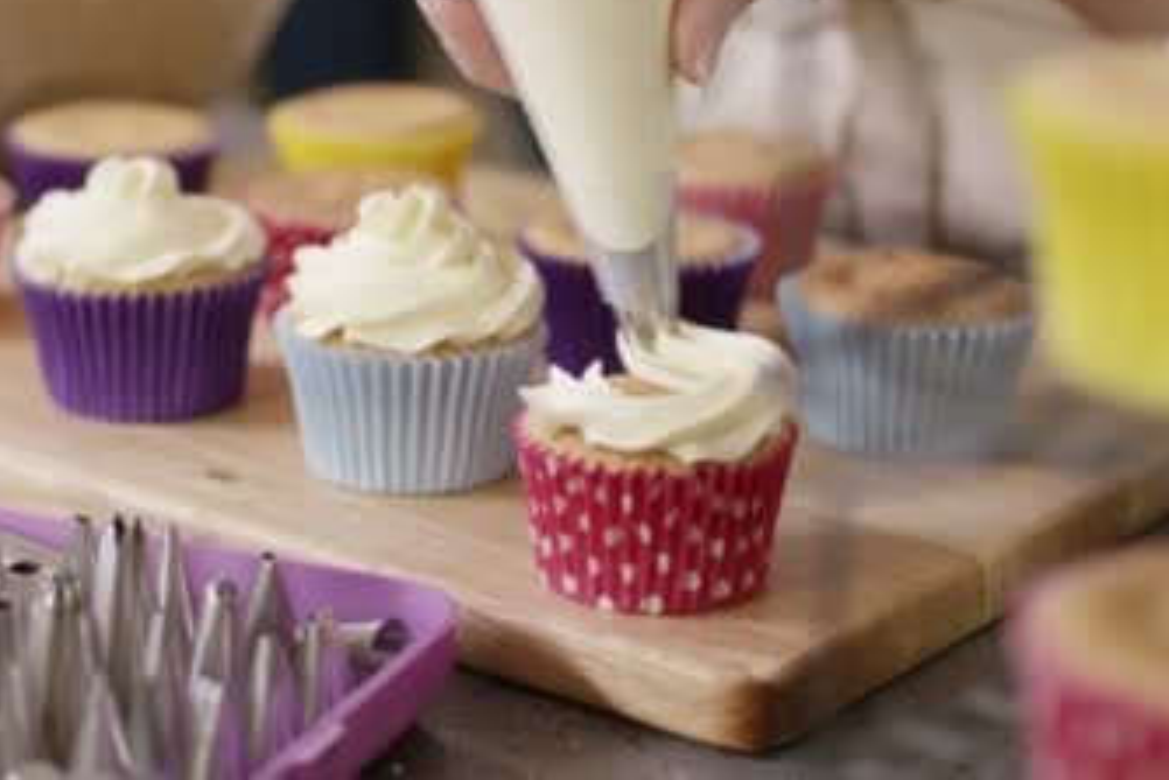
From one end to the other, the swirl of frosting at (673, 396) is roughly 0.07 m.
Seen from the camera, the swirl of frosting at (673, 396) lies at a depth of 1.09 m.
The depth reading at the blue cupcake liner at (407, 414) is 1.17 m.
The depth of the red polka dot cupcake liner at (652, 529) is 1.08 m.
